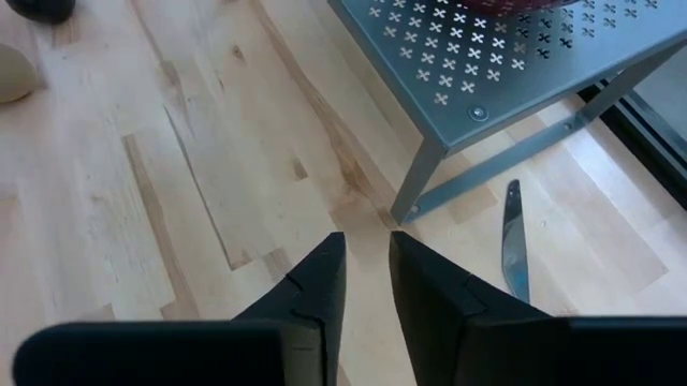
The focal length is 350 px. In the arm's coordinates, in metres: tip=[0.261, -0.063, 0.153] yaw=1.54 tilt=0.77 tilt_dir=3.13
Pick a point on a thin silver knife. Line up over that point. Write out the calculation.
Thin silver knife: at (513, 248)
Spot straight below the gripper: (361, 304)
Offset right in the image ~ 0.123 m
Offset up in the image ~ 0.044 m
Image right, in the arm's axes = (cos(yaw), sin(yaw)) = (cos(1.54), sin(1.54)) = (0.031, 1.000)
Image up, in the arm's axes = (-sin(yaw), cos(yaw)) = (-1.000, 0.031)
Move = offset right * image right + offset up * image up = 0.123 * (0.031, 1.000) + 0.044 * (-1.000, 0.031) = (-0.040, 0.124) m
Goal = tip + move = (0.261, -0.063) + (-0.040, 0.124) = (0.221, 0.061) m
Length of the move = sqrt((-0.040)**2 + 0.124**2) = 0.130 m
Lined up already (within 0.02 m)? 0.130 >= 0.02, so no
